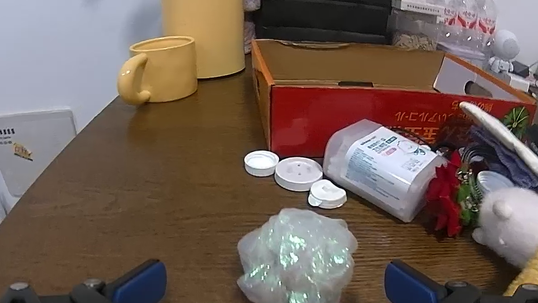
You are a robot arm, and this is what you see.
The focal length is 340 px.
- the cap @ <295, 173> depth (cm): 28
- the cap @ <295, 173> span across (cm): 4
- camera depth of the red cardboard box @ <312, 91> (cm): 28
